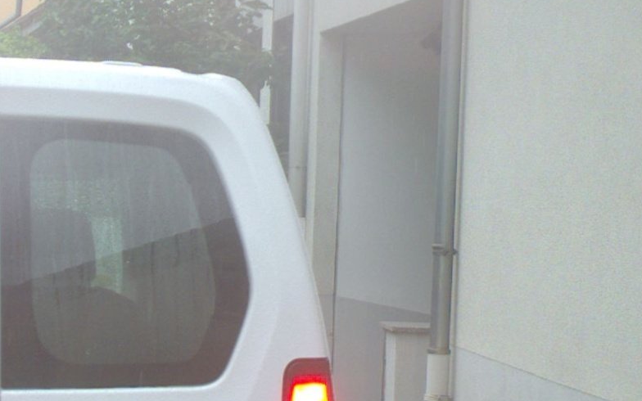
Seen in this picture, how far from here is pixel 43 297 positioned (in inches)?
217

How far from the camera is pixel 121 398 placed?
5483 millimetres

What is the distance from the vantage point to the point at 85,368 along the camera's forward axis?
5.58 m

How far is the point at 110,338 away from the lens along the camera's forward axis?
562 centimetres

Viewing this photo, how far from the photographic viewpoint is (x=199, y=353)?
555 cm

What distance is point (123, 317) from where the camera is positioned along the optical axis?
5510mm

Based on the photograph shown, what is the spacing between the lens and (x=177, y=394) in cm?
558

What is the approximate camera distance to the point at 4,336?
18.1ft

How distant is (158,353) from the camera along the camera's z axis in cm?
552

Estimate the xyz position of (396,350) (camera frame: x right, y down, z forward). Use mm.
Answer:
(530, 1042, 19627)
